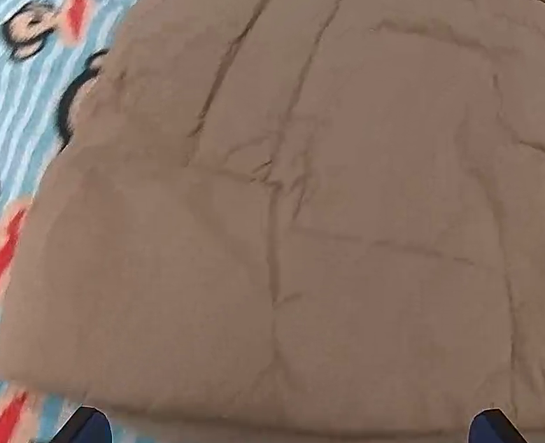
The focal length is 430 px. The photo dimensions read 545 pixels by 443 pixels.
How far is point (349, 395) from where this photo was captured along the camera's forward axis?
5.53 inches

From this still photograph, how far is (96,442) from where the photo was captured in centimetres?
8.7

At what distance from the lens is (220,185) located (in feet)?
0.577

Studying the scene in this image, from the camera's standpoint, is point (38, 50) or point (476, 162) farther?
point (38, 50)

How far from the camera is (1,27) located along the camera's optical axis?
0.242 m

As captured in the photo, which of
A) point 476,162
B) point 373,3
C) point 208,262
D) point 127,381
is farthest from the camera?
point 373,3

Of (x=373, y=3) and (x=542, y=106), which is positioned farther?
(x=373, y=3)

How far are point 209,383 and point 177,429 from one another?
0.021 m

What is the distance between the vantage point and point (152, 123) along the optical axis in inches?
7.45

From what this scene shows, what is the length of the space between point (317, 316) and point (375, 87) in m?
0.115

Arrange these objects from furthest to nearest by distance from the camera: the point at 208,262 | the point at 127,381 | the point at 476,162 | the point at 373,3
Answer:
the point at 373,3 → the point at 476,162 → the point at 208,262 → the point at 127,381

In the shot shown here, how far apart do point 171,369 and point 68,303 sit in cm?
4.7

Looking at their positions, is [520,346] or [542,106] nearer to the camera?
[520,346]

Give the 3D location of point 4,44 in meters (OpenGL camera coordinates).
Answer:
(-0.182, 0.129, -0.237)

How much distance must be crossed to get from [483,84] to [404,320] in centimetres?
14.0

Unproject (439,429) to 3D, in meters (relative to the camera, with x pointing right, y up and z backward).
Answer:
(0.062, -0.075, -0.138)

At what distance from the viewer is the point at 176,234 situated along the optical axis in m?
0.163

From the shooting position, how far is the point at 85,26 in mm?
248

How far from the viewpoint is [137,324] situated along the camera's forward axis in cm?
14.5

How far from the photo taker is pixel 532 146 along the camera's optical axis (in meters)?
0.195

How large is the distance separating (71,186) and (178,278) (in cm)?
6.4

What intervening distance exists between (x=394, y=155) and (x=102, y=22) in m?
0.207

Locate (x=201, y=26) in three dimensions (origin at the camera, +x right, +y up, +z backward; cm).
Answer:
(-3.8, 10.4, -21.1)
